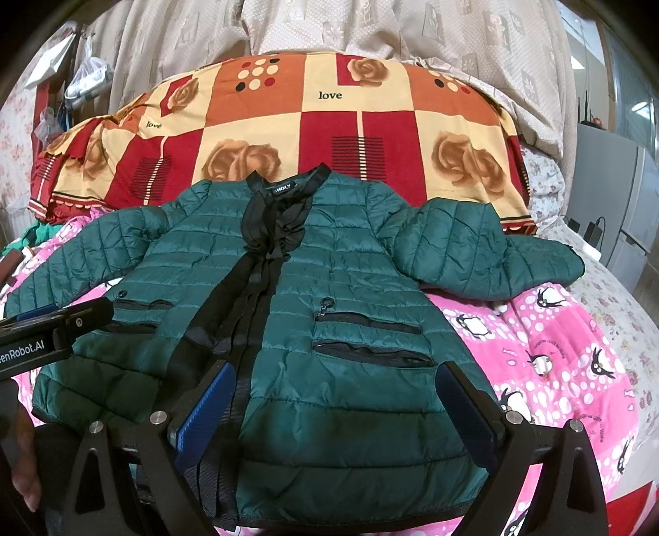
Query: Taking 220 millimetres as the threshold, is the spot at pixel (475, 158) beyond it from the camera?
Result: Yes
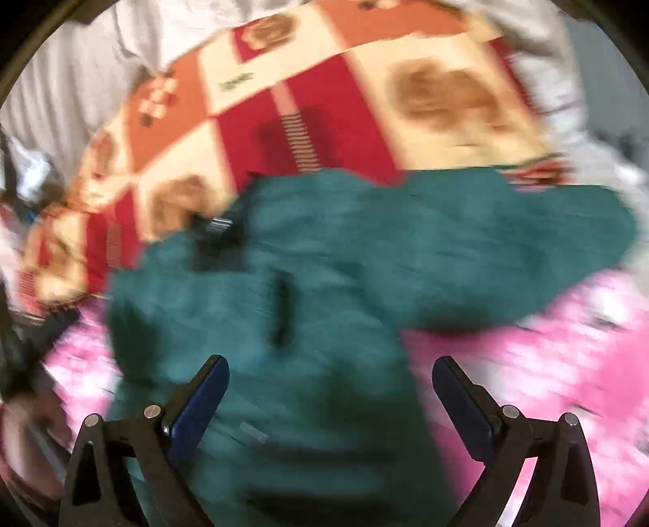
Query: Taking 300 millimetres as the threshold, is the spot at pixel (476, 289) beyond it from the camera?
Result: No
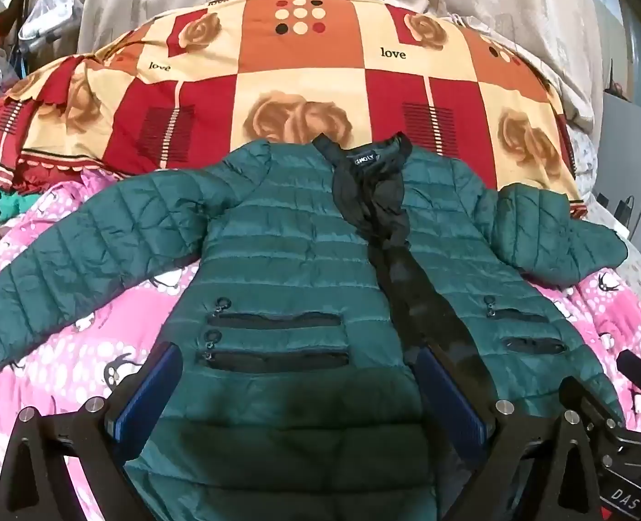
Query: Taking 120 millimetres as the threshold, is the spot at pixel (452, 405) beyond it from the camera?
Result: No
